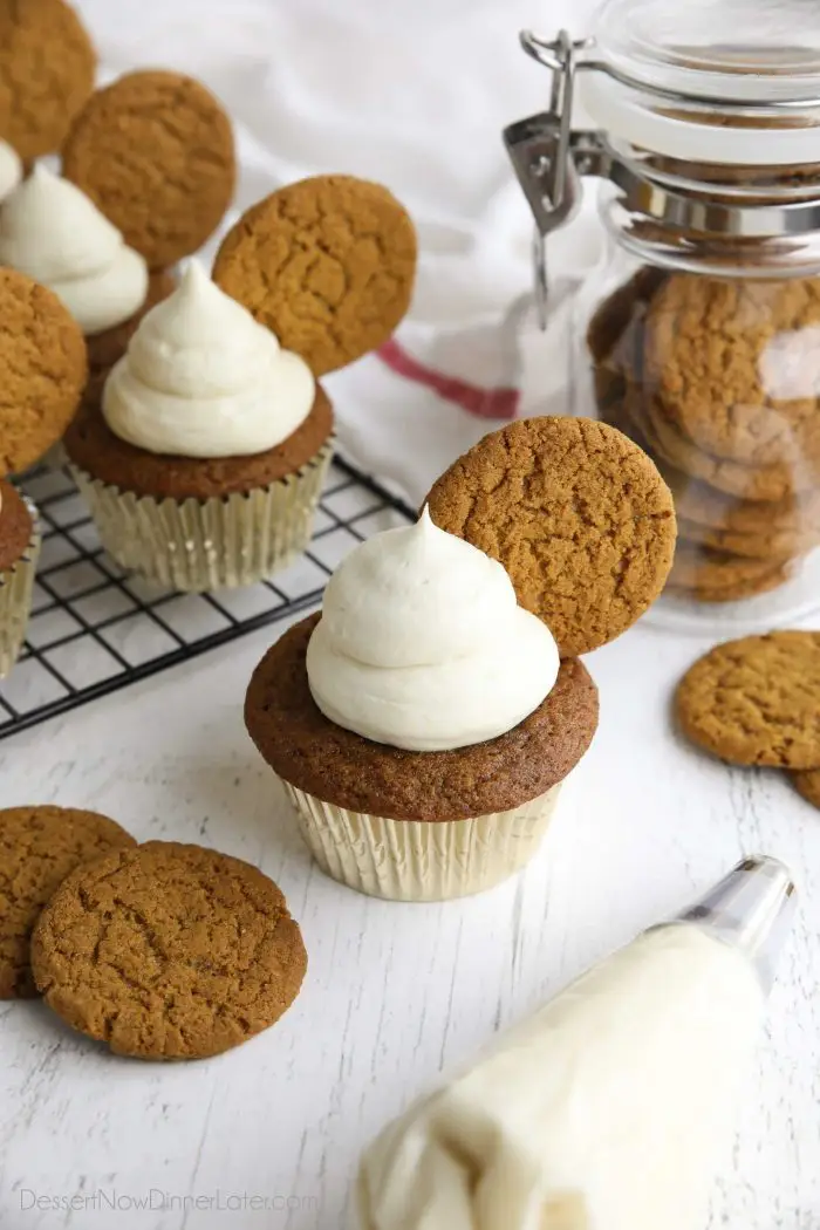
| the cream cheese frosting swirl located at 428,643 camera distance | 42.8 centimetres |
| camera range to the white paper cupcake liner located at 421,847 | 44.9 centimetres |
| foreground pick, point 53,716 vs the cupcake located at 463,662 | The cupcake located at 463,662 |
